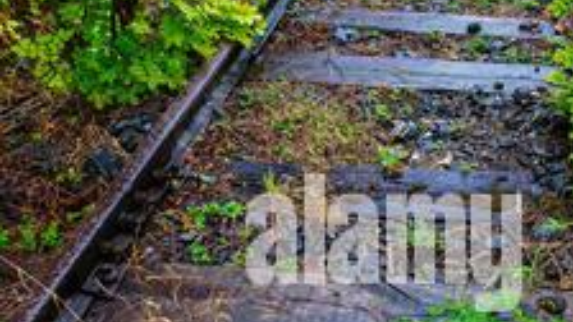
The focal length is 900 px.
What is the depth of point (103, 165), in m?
3.908
